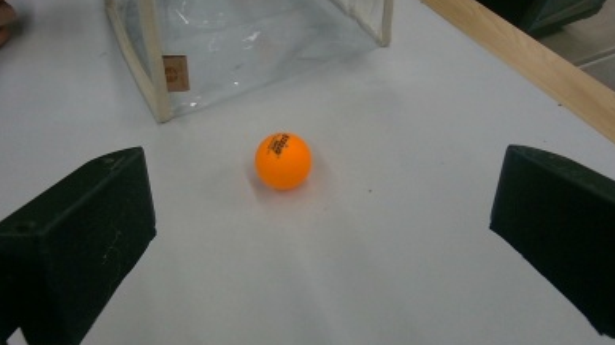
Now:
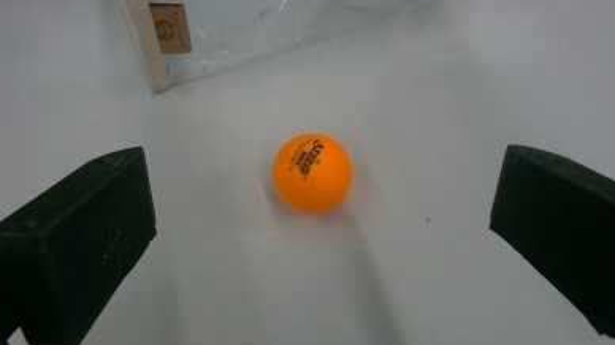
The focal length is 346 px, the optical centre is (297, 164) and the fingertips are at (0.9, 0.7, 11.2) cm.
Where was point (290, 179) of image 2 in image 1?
[268, 160]
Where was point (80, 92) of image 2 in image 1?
[98, 127]
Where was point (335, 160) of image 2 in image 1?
[298, 146]
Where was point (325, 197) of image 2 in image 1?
[294, 170]
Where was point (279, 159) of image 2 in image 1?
[259, 150]
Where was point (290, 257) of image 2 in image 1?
[272, 223]
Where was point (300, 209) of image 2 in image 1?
[276, 187]
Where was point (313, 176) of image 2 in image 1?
[284, 154]
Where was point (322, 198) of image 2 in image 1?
[291, 171]
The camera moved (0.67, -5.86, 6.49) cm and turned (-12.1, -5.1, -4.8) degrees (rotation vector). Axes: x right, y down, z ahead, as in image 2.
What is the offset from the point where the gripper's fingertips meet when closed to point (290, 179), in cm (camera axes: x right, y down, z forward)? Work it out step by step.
Match in image 1: (268, 160)
Lens distortion: small
Corrected for the turn = (268, 160) rotated by (12.1, 5.1, 4.8) degrees = (302, 85)
Shift in y = 85 - 179 = -94 px
Pixels from centre = 85 - 164 = -79 px
Depth = (focal length × move down - pixels from centre × move ahead) / shift = (346 × (-5.86) - (-79) × 6.49) / (-94) = (-2027.56 - (-512.71)) / (-94) = -1514.85 / (-94) = 16.1 cm
Right of the camera = (x - centre x) × depth / focal length = (290 - 297) × 16.1 / 346 = -0.3 cm
Down from the camera = (y - centre y) × depth / focal length = (179 - 164) × 16.1 / 346 = 0.7 cm
Offset = (right, down, depth) - fingertips = (-0.3, 0.7, 16.1) - (0.9, 0.7, 11.2) = (-1.2, 0.0, 4.9) cm
If I closed now, would that point be between the fingertips? no
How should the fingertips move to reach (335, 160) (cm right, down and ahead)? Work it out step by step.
Match in image 1: (298, 146)
Lens distortion: small
Corrected for the turn = (298, 146) rotated by (12.1, 5.1, 4.8) degrees = (334, 72)
Shift in y = 72 - 160 = -88 px
Pixels from centre = 72 - 164 = -92 px
Depth = (focal length × move down - pixels from centre × move ahead) / shift = (346 × (-5.86) - (-92) × 6.49) / (-88) = (-2027.56 - (-597.08)) / (-88) = -1430.48 / (-88) = 16.3 cm
Right of the camera = (x - centre x) × depth / focal length = (335 - 297) × 16.3 / 346 = 1.8 cm
Down from the camera = (y - centre y) × depth / focal length = (160 - 164) × 16.3 / 346 = -0.2 cm
Offset = (right, down, depth) - fingertips = (1.8, -0.2, 16.3) - (0.9, 0.7, 11.2) = (0.9, -0.9, 5.1) cm
If I closed now, would that point be between the fingertips? no
